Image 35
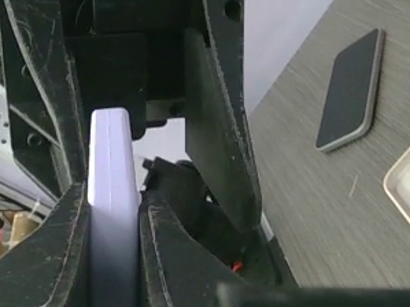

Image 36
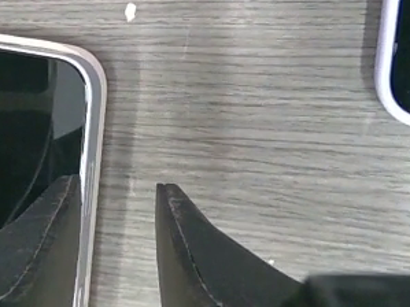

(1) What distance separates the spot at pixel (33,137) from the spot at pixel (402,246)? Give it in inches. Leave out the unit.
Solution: 5.0
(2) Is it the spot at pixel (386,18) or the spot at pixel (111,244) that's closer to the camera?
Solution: spot at pixel (386,18)
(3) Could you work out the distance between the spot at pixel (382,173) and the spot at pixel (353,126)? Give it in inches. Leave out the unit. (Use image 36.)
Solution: 0.7
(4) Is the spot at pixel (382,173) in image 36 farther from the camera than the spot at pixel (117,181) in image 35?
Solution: Yep
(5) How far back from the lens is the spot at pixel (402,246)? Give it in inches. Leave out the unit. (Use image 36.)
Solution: 7.0
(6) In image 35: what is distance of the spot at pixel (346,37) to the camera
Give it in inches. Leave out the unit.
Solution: 26.7
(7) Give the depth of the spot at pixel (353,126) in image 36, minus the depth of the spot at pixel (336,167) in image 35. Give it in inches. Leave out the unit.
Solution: -15.3
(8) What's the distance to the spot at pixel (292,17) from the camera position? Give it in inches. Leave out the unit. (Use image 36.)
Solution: 6.5
